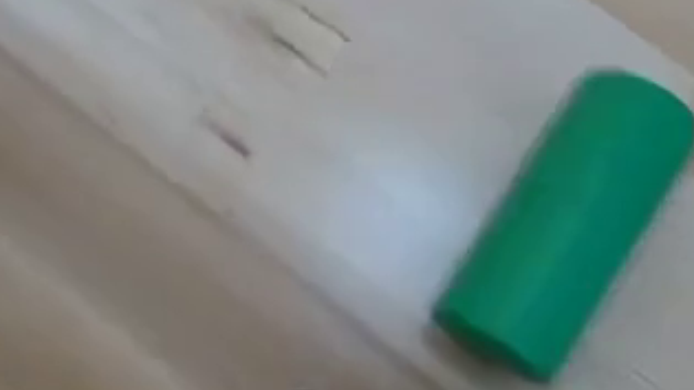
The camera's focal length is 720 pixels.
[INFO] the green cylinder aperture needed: 0.03m.
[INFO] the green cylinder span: 0.06m.
